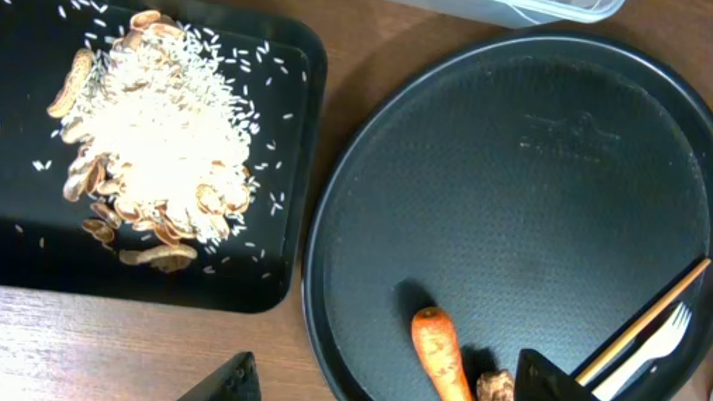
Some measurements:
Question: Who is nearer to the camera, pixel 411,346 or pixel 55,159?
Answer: Pixel 55,159

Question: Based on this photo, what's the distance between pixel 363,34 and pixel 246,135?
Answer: Approx. 10.5 centimeters

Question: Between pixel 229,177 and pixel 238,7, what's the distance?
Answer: Approx. 10.8 centimeters

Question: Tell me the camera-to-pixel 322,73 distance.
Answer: Approx. 29.9 centimeters

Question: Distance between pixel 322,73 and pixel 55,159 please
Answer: Approx. 18.3 centimeters

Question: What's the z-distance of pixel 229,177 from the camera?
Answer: Approx. 31.9 centimeters

